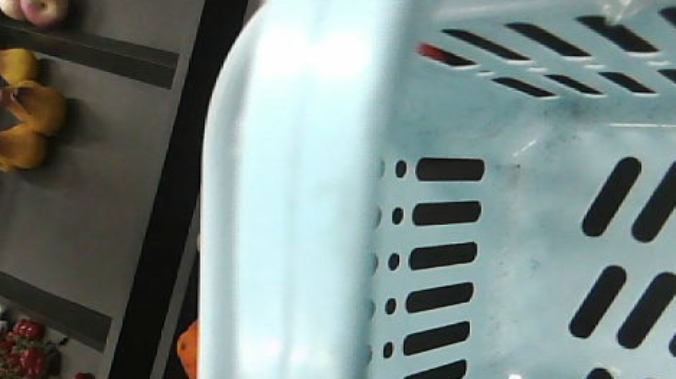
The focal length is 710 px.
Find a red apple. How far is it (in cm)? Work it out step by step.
Position in the image: (45, 2)
Opposite edges: (20, 2), (68, 2)
Span in pixels = 68 - 20 = 48 px
True span ≈ 7.6 cm
Distance = focal length × true span / span in pixels = 710 × 7.6 / 48 = 112.4 cm
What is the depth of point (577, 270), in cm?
27.9
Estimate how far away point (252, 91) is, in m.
0.079
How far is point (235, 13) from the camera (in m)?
0.886
